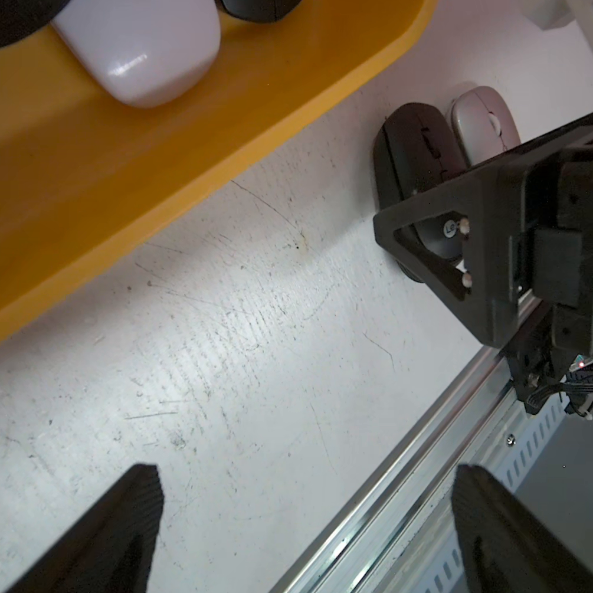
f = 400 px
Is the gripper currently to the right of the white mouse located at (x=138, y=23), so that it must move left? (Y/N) Y
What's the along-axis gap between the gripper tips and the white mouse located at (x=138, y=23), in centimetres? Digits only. 9.2
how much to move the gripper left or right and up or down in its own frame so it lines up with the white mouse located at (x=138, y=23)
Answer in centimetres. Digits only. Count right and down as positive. -5.6, -9.6
